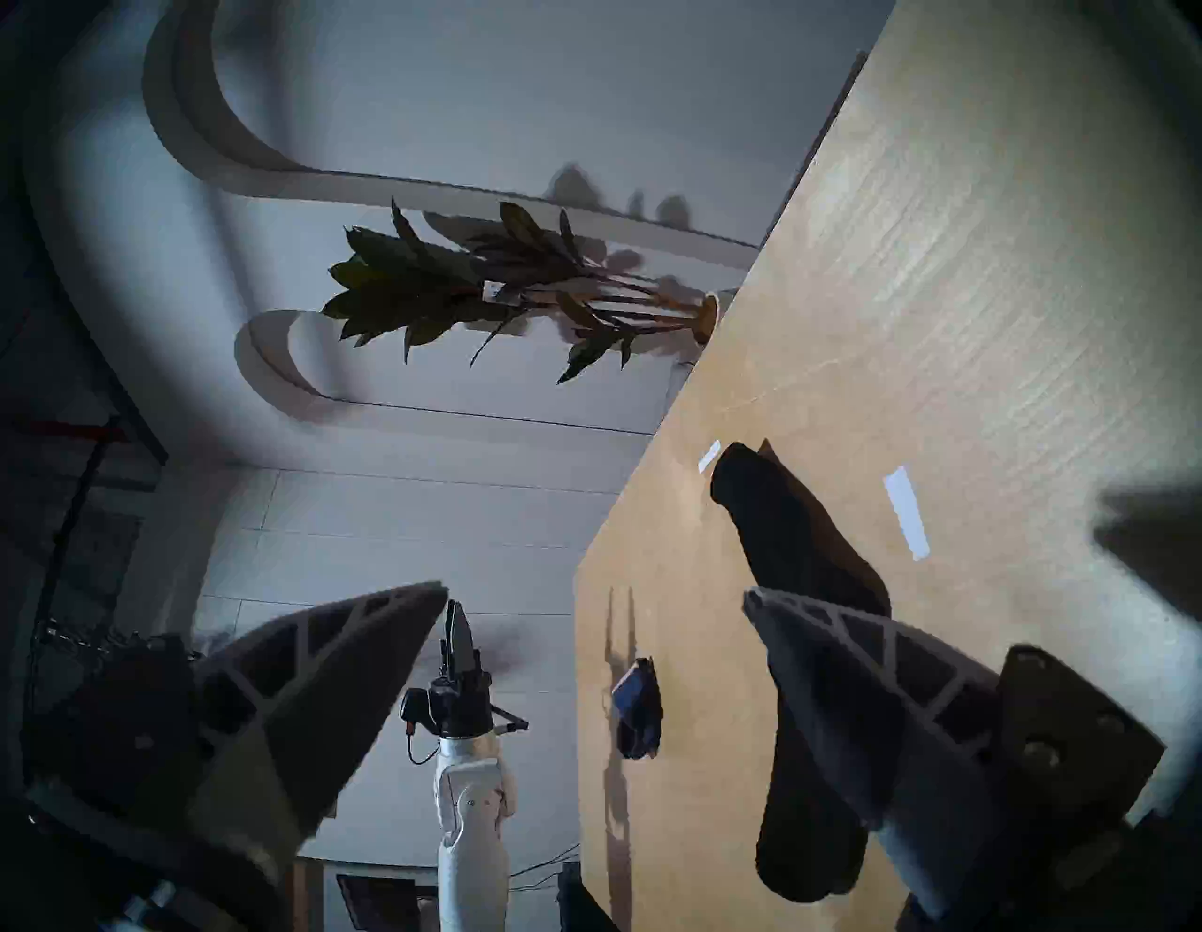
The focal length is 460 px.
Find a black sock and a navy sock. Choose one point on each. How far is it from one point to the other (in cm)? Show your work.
Black sock: pixel (779, 519), depth ~ 28.3 cm
Navy sock: pixel (633, 707), depth ~ 47.2 cm
Gap across the image ~ 23.7 cm
Depth gap = 47.2 - 28.3 = 18.9 cm
Straight-line distance = sqrt(gap across the image**2 + depth gap**2) = sqrt(23.7**2 + 18.9**2) = 30.3 cm
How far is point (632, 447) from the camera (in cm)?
274.8
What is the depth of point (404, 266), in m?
1.406
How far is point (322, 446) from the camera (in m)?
2.470
